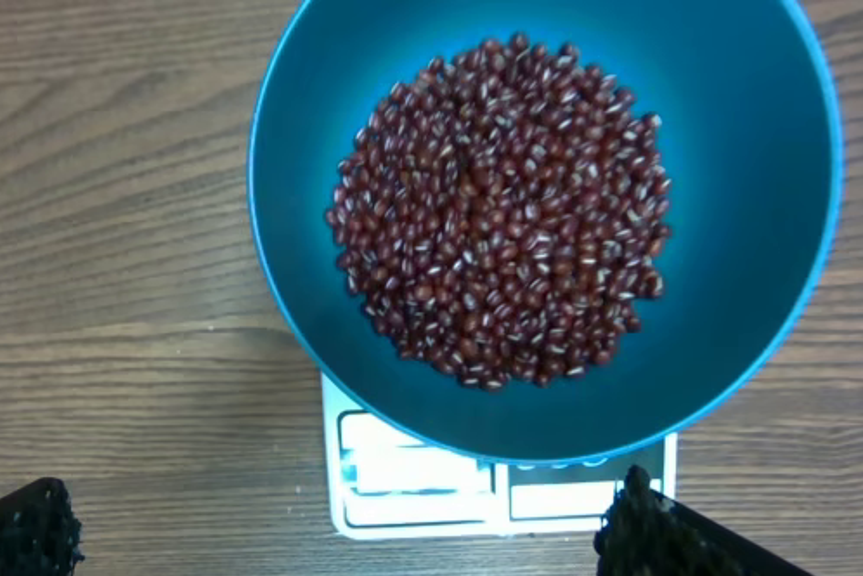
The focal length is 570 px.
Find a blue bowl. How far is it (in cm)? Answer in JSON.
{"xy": [721, 66], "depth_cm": 17.8}
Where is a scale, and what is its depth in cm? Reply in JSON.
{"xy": [413, 491], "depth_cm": 25.3}
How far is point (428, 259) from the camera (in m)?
0.21
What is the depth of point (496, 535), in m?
0.27
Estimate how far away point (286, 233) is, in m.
0.18
